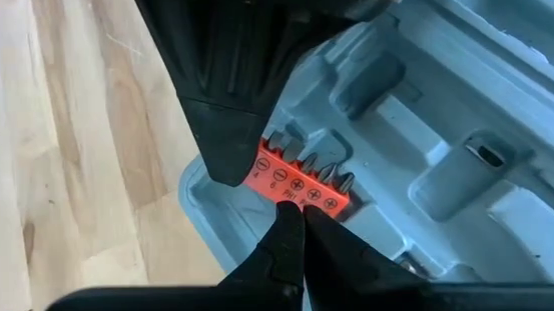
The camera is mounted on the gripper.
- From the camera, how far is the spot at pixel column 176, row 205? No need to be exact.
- 17 centimeters.
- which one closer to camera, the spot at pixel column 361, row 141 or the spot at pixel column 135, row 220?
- The spot at pixel column 361, row 141.
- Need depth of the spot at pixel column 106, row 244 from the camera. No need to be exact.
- 19 centimeters.
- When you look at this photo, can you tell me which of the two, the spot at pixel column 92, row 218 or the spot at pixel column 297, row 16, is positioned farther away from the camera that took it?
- The spot at pixel column 92, row 218.
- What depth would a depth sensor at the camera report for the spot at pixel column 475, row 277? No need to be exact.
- 12 centimeters.
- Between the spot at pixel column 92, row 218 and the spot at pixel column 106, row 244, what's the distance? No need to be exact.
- 2 centimeters.
